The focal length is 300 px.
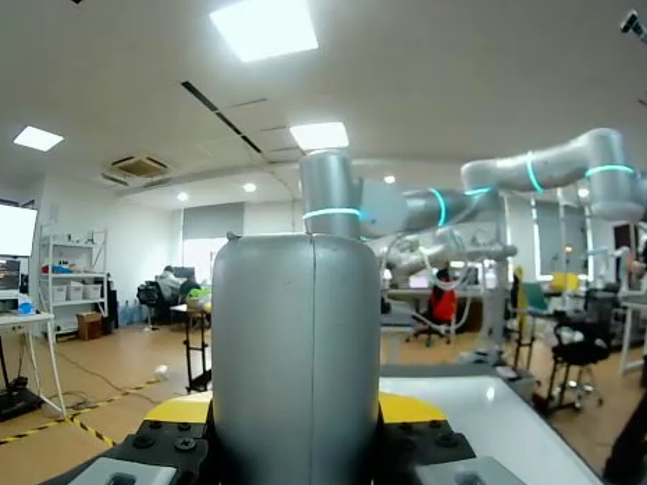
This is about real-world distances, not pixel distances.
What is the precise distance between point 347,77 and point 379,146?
1531mm

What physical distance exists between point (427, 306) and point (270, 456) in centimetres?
420.9

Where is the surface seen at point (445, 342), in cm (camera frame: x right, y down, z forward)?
(170.1, 133.0, 363.0)

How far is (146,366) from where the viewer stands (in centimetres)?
252.6

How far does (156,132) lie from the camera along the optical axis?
9.045ft

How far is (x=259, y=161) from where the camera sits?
4.115 meters

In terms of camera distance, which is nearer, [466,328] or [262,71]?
[262,71]

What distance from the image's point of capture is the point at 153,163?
3.558 m

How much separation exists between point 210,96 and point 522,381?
3359mm

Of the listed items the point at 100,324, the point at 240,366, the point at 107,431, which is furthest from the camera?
the point at 100,324

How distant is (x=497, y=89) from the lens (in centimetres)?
208.1

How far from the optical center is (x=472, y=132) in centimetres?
300.0

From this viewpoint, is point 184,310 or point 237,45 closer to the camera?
point 237,45

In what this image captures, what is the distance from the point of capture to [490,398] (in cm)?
47.6

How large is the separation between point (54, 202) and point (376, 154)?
481.0 centimetres

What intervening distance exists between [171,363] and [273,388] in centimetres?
335.9

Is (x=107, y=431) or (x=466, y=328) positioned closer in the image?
(x=107, y=431)

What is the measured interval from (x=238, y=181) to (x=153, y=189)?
1520 millimetres

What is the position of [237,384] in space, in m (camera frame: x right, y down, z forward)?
(-0.023, 0.038, 0.070)

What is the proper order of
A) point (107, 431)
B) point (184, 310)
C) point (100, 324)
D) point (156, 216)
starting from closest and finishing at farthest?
point (107, 431)
point (184, 310)
point (100, 324)
point (156, 216)

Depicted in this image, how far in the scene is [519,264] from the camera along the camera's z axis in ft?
13.791

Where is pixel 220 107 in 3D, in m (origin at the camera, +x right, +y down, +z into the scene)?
(-0.962, -1.330, 2.522)

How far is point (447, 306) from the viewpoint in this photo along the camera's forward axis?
3.722m
